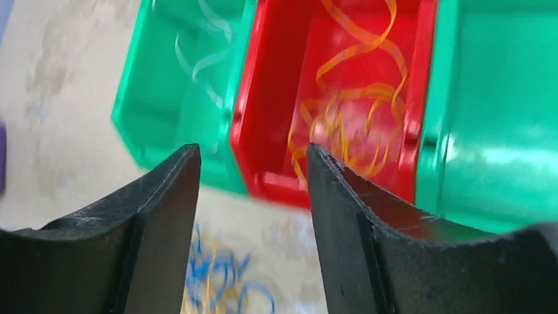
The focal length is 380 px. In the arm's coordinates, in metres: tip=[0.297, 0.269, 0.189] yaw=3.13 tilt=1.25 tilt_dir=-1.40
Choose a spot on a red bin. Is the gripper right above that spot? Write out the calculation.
Red bin: pixel (297, 34)
Spot straight below the gripper: (362, 192)
Error right in the image ~ -0.034 m
Error up in the image ~ 0.128 m
Image right, in the arm's axes = (cos(yaw), sin(yaw)) = (cos(3.13), sin(3.13)) = (-1.000, 0.012)
Image up, in the arm's axes = (-sin(yaw), cos(yaw)) = (-0.012, -1.000)
Move = error right * image right + error up * image up = -0.034 * (-1.000, 0.012) + 0.128 * (-0.012, -1.000) = (0.032, -0.128) m
New position = tip + move = (0.297, 0.269) + (0.032, -0.128) = (0.329, 0.141) m
Distance to move = sqrt(0.032**2 + (-0.128)**2) = 0.132 m
Lined up (within 0.02 m)? 0.132 >= 0.02, so no
